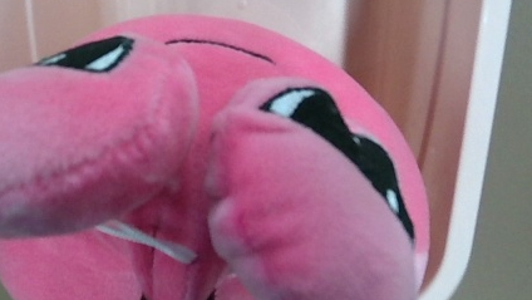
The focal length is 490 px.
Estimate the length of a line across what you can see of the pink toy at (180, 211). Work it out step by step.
Actual size ≈ 12.6 cm
Edges: (5, 284), (392, 123)
Apparent size = √((392 − 5)² + (284 − 123)²) = 419 px
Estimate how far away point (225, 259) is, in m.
0.109
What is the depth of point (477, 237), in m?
0.366
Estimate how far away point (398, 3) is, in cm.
30.5
